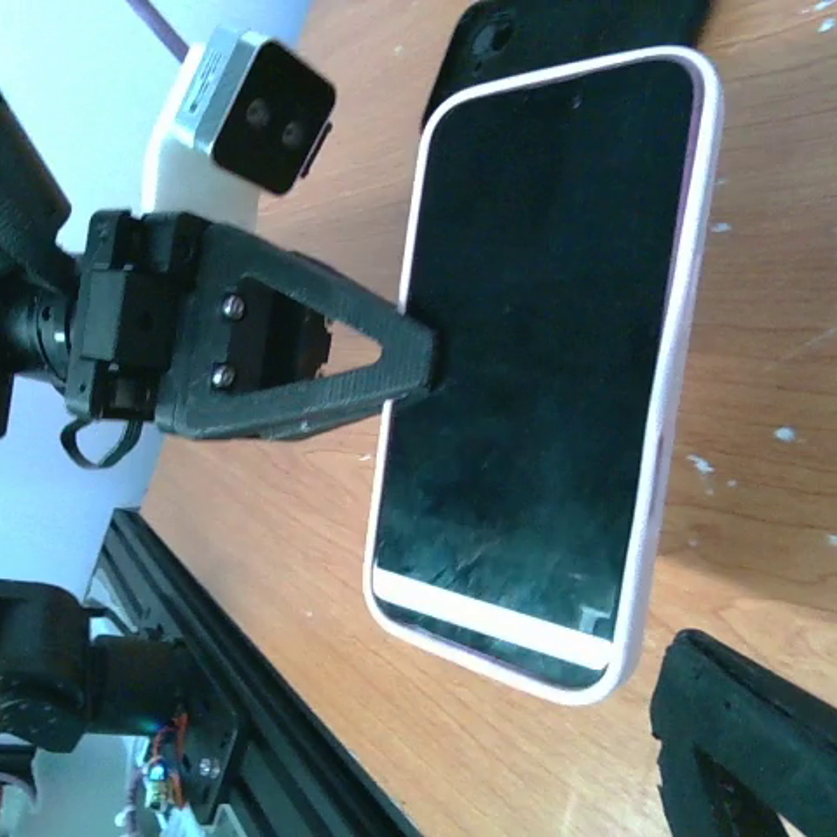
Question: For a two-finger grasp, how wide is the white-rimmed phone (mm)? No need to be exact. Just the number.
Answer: 60

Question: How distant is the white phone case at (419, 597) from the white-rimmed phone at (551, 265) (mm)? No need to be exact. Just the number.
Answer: 92

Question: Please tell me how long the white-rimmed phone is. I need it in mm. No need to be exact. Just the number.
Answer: 151

